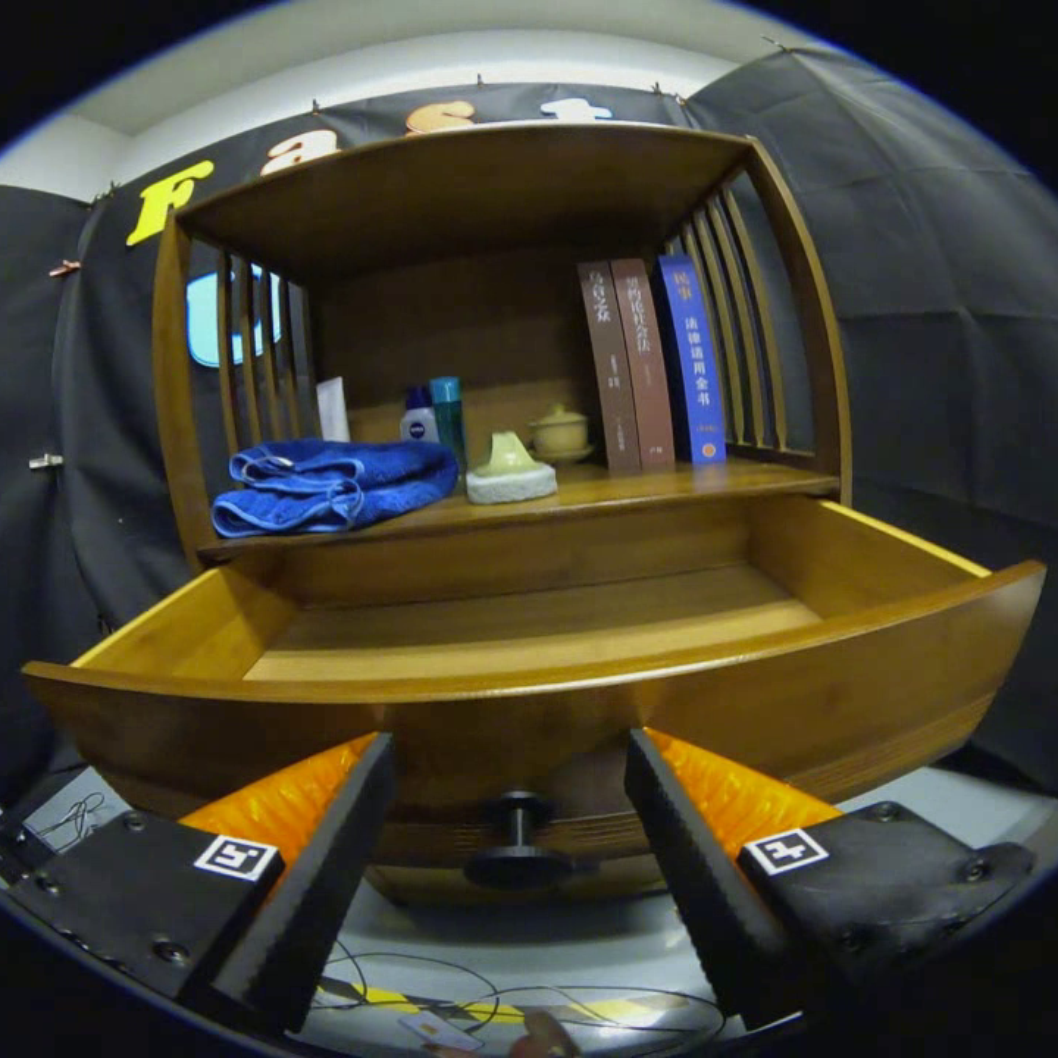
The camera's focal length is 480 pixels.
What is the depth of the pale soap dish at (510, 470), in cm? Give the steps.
Actual span ≈ 6.1 cm
Edges: (470, 471), (544, 463)
Apparent span = √((544 - 470)² + (471 - 463)²) = 74 px
Depth = focal length · actual span / apparent span = 480 · 6.1 / 74 = 39.6 cm
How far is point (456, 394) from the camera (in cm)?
55.8
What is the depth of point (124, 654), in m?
0.228
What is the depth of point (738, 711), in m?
0.138
